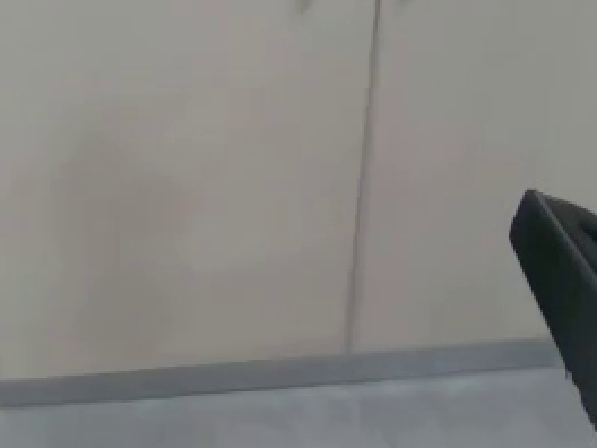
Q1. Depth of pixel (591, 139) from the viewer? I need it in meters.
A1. ~0.717 meters.

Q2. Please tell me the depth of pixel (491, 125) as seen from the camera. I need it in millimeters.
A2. ~689 millimeters.

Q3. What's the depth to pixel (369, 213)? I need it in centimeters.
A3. ~72.6 centimeters.

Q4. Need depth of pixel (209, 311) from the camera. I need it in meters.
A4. ~0.767 meters.

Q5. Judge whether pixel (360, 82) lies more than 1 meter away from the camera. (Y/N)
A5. N.

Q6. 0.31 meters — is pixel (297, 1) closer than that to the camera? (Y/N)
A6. N.

